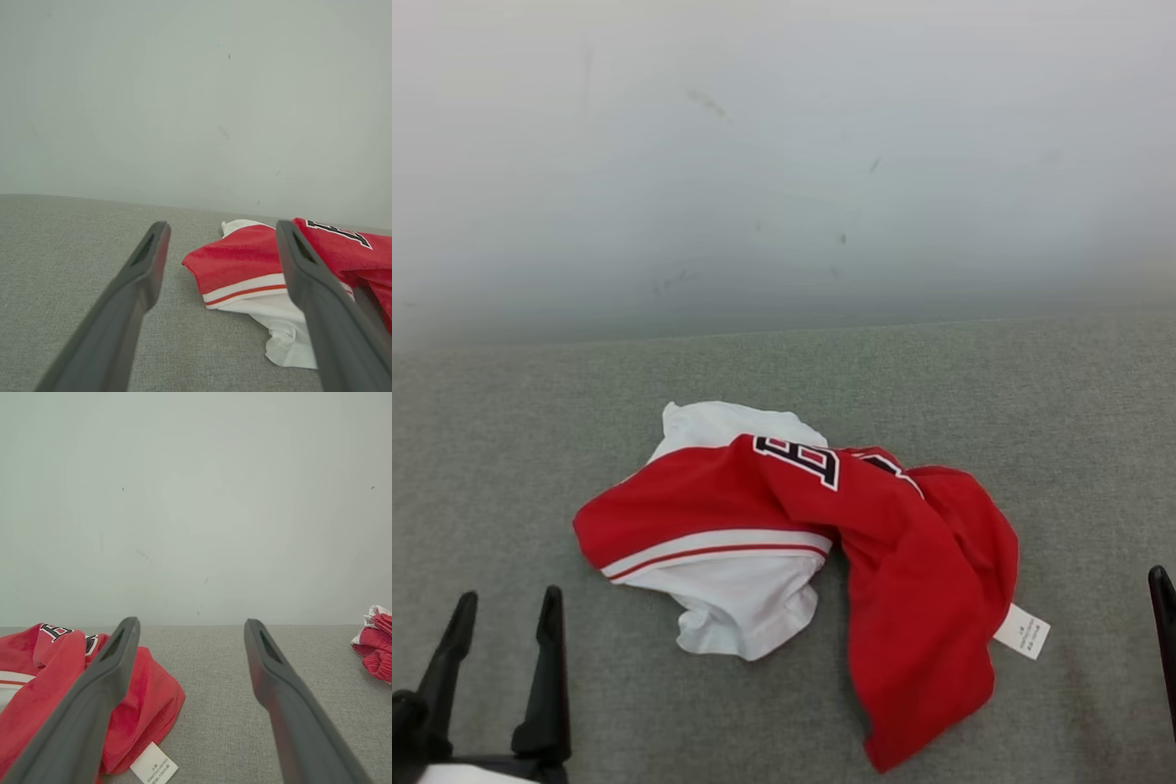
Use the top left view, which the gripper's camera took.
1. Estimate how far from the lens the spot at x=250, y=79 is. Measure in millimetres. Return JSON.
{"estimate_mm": 579}
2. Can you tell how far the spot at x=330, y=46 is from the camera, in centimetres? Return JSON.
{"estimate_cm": 55.7}
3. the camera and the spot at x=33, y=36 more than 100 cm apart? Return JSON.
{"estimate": false}
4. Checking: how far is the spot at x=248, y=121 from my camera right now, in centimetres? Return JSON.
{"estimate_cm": 61.9}
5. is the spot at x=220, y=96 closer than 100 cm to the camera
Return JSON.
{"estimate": true}
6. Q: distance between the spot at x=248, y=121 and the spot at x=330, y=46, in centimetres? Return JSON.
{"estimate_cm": 24.0}
